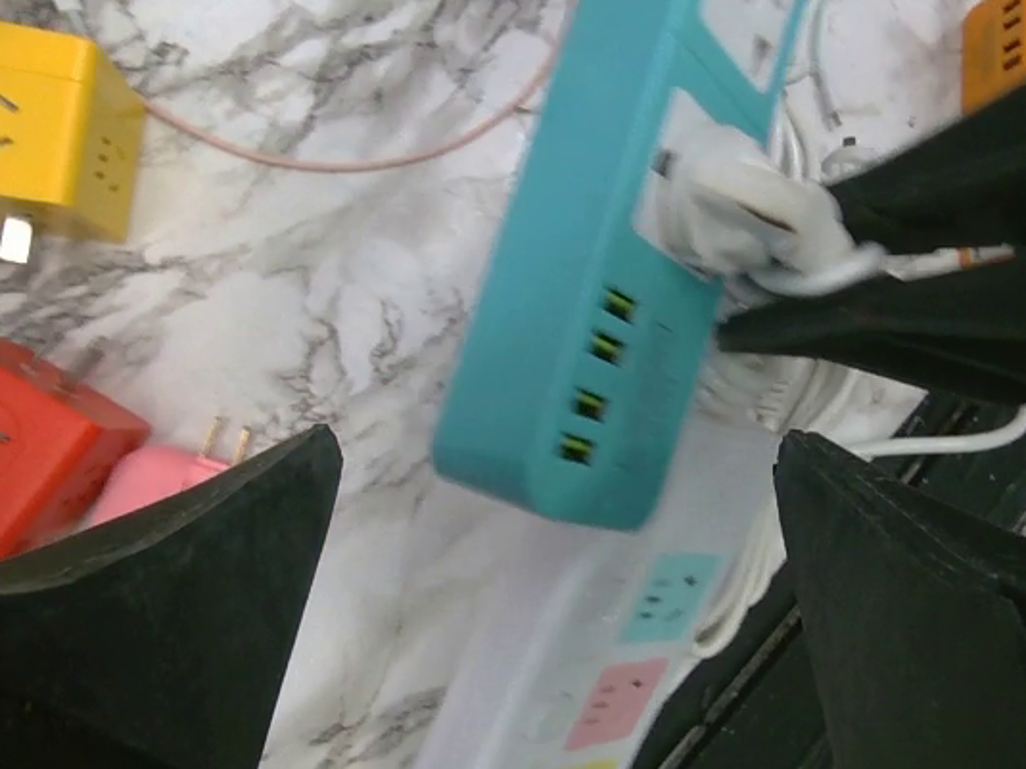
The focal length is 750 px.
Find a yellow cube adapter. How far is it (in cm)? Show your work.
Pixel: (56, 112)
Endpoints: (59, 33), (59, 233)
Size in pixels = 233 - 33 = 200 px
Physical size ~ 7.0 cm
Distance from the camera = focal length * physical size / size in pixels = 750 * 7.0 / 200 = 26.2 cm
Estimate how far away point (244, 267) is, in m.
0.31
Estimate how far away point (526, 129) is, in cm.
34.8
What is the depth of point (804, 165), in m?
0.38
